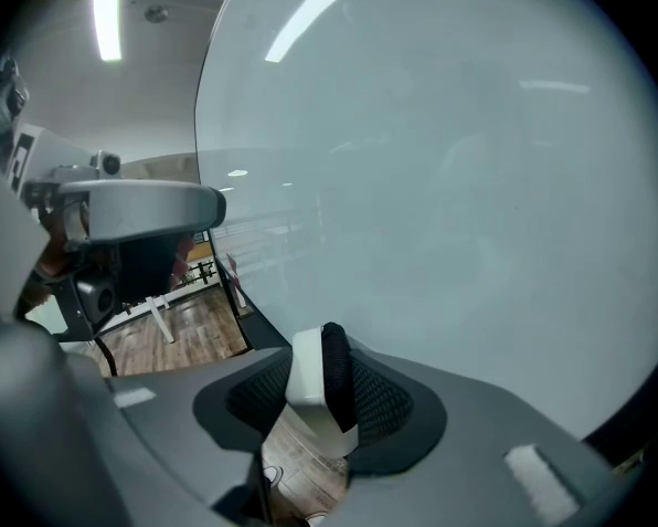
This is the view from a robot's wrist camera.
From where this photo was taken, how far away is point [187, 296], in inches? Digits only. 85.8
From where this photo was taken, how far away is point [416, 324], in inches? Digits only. 3.7
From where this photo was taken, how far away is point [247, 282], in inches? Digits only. 15.0
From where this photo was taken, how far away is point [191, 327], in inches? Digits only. 64.6
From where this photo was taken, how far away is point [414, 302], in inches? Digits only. 3.6
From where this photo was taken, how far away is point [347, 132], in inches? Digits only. 3.5
